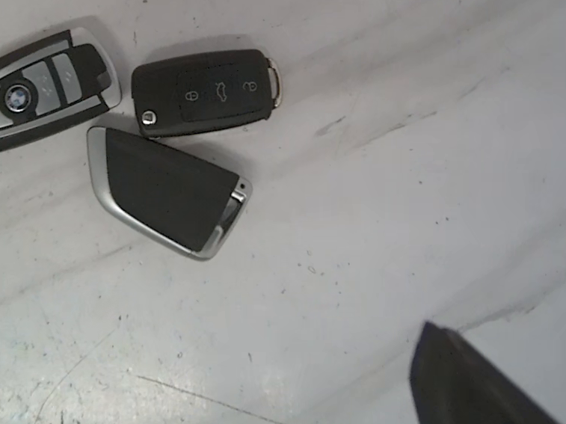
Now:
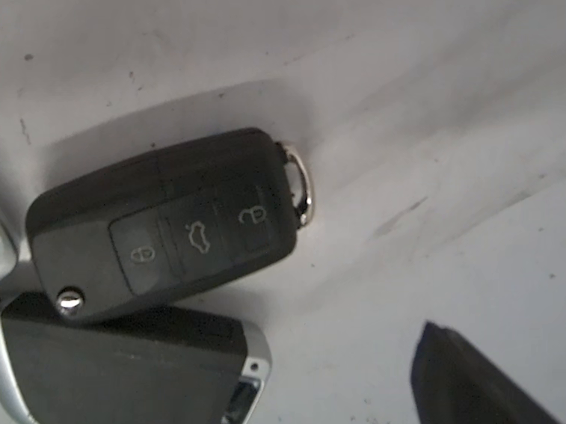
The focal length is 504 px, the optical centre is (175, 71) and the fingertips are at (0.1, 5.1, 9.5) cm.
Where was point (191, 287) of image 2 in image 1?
[215, 122]
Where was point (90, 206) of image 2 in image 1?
[168, 66]
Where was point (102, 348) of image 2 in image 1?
[159, 155]
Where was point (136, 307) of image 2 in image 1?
[184, 129]
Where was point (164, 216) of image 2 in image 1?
[205, 76]
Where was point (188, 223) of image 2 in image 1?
[217, 82]
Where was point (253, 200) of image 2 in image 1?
[250, 77]
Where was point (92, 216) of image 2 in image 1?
[168, 69]
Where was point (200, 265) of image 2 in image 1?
[220, 109]
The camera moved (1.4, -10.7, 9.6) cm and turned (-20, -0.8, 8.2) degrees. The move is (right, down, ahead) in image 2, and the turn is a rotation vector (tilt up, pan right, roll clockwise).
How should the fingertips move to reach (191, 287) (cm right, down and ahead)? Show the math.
Same point in image 1: (215, 122)
Lens distortion: small
With the camera's turn undone = (215, 122) rotated by (20, 0.8, -8.2) degrees = (218, -63)
Shift in y = -63 − 287 = -350 px
Pixels from centre = -63 − 71 = -134 px
Depth = (focal length × move down − pixels from centre × move ahead) ÷ shift = (504 × (-10.7) − (-134) × 9.6) ÷ (-350) = (-5392.8 − (-1286.4)) ÷ (-350) = -4106.4 ÷ (-350) = 11.7 cm
Right of the camera ≈ 0.4 cm
Down from the camera ≈ 4.7 cm
Offset = (right, down, depth) − fingertips = (0.4, 4.7, 11.7) − (0.1, 5.1, 9.5) = (0.3, -0.4, 2.2) cm
Would closing now pinch that exact spot? no
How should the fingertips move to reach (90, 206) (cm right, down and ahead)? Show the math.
Same point in image 1: (168, 66)
Lens distortion: small
With the camera's turn undone = (168, 66) rotated by (20, 0.8, -8.2) degrees = (161, -117)
Shift in y = -117 − 206 = -323 px
Pixels from centre = -117 − 71 = -188 px
Depth = (focal length × move down − pixels from centre × move ahead) ÷ shift = (504 × (-10.7) − (-188) × 9.6) ÷ (-323) = (-5392.8 − (-1804.8)) ÷ (-323) = -3588 ÷ (-323) = 11.1 cm
Right of the camera ≈ -1.9 cm
Down from the camera ≈ 2.8 cm
Offset = (right, down, depth) − fingertips = (-1.9, 2.8, 11.1) − (0.1, 5.1, 9.5) = (-2.0, -2.3, 1.6) cm
Would closing now pinch that exact spot? no
